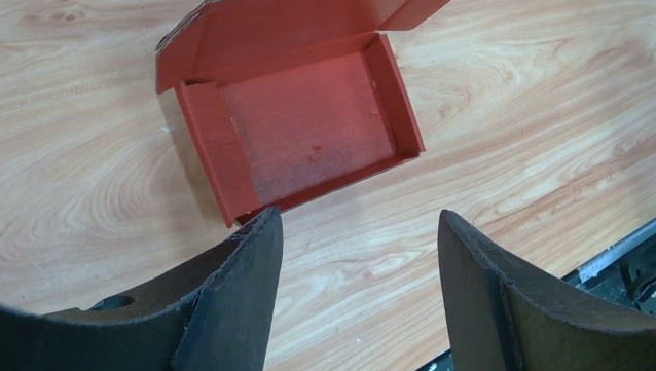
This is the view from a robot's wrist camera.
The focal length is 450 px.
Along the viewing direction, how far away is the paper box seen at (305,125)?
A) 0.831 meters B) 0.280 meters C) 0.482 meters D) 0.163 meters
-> B)
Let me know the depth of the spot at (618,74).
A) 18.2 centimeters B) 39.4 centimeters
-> B)
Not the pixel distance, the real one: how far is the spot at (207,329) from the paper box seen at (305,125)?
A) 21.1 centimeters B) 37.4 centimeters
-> A)
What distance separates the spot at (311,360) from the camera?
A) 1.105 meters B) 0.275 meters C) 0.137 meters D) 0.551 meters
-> B)
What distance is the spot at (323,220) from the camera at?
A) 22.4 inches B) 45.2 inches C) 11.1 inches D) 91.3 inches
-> C)
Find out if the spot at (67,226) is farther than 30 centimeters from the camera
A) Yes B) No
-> B)
